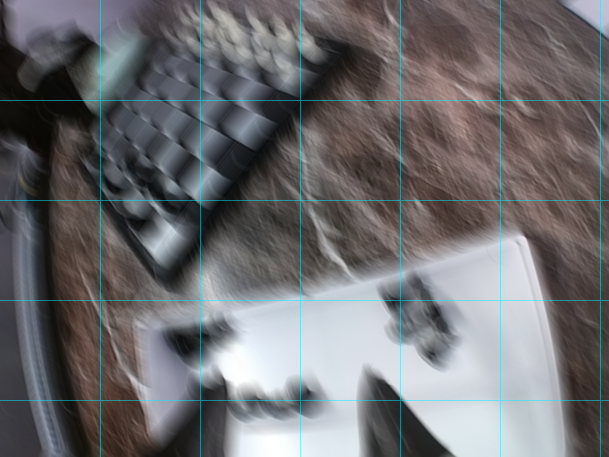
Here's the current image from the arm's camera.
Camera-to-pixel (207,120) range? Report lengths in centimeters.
30.2
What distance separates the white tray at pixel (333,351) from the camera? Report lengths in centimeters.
20.8
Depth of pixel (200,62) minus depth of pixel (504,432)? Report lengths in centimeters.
19.2
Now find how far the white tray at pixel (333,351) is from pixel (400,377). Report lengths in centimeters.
4.8
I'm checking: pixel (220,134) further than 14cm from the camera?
Yep.
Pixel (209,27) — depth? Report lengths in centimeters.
34.7
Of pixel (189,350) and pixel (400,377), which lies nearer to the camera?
pixel (400,377)
